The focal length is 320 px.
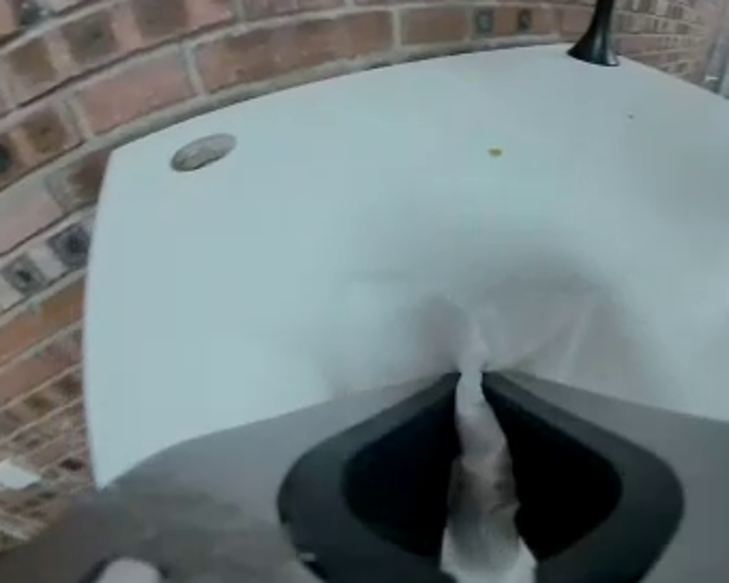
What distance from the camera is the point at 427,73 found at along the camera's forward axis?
12.71 inches

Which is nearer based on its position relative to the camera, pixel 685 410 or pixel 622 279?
pixel 685 410

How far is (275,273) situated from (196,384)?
2.45 inches

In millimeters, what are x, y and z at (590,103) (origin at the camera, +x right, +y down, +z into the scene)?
(235, -195, 248)

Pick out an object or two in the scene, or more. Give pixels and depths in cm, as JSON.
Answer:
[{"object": "white table", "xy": [301, 256], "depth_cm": 17.2}, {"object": "white tissue", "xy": [504, 294], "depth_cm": 13.9}]

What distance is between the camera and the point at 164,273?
17.8cm

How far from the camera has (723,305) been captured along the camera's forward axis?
4.16 inches

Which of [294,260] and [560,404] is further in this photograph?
[294,260]

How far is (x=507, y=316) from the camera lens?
0.13 meters

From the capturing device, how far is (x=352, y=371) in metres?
0.14

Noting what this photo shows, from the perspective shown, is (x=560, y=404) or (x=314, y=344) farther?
(x=314, y=344)

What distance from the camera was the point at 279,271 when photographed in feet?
0.55

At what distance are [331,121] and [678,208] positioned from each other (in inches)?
11.29

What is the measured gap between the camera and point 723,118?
0.693 ft

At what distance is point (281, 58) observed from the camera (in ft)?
0.99

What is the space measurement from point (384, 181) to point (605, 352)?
0.523 ft

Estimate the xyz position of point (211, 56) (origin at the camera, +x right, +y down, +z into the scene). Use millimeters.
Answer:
(-168, -219, 272)

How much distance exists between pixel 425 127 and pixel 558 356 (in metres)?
0.21
